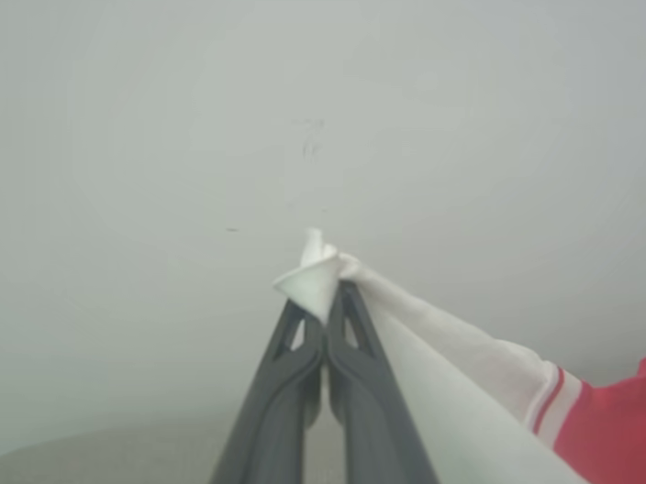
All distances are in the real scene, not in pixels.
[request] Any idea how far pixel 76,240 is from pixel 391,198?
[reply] about 0.396 meters
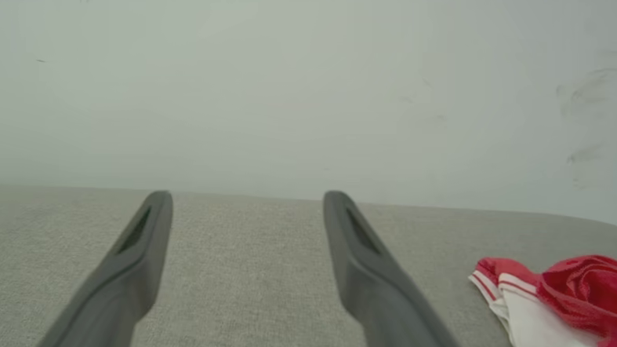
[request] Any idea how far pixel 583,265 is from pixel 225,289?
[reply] about 0.252 meters
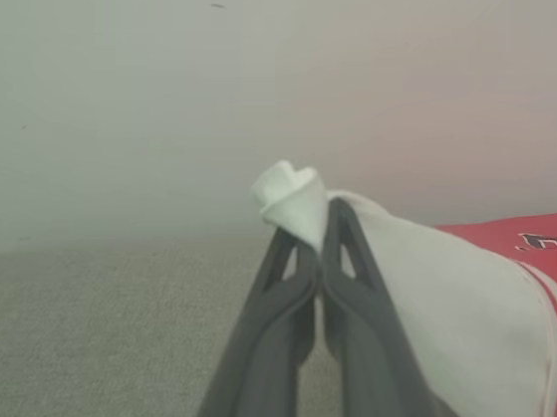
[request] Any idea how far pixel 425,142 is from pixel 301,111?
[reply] about 0.141 meters
